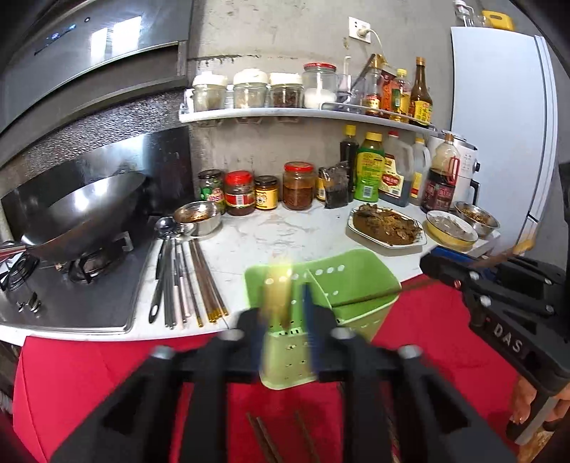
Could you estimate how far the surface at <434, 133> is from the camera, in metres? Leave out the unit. 0.577
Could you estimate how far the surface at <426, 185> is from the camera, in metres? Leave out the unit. 0.648
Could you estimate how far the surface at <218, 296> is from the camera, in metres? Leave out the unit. 0.351
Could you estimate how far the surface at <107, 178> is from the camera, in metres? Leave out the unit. 0.449
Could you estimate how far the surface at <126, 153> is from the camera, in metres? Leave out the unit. 0.467
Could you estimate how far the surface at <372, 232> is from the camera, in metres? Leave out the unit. 0.492
